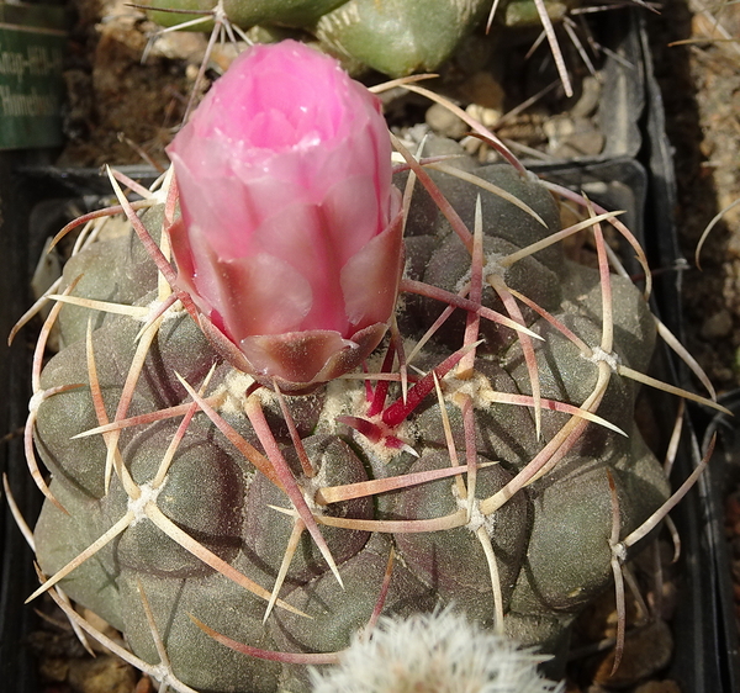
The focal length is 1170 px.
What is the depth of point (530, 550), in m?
0.165
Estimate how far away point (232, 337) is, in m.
0.134
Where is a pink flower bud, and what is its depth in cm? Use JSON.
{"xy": [289, 216], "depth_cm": 11.7}
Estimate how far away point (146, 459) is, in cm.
15.8
